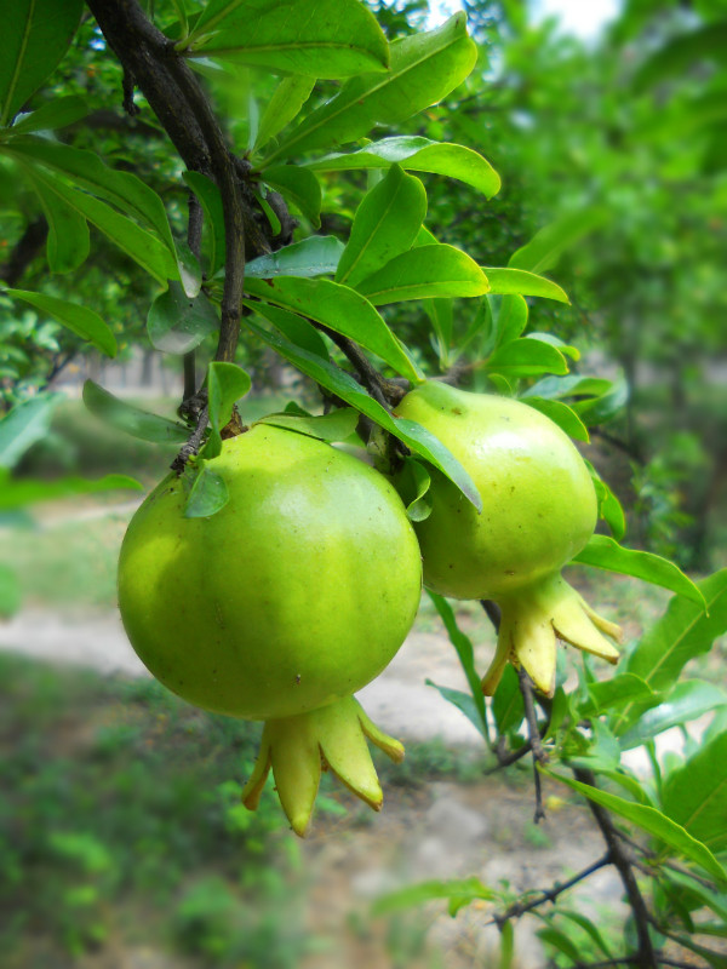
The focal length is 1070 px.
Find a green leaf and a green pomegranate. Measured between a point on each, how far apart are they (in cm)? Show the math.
Green leaf: at (372, 410), depth ≈ 23.7 cm
Green pomegranate: at (279, 602), depth ≈ 22.2 cm
Offset across the image ≈ 4.5 cm
Depth offset = 23.7 - 22.2 = 1.5 cm
Distance = sqrt(offset across the image^2 + depth offset^2) = sqrt(4.5^2 + 1.5^2) = 4.7 cm
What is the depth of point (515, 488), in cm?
26.9
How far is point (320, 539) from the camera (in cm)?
22.7
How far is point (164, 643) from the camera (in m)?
0.229
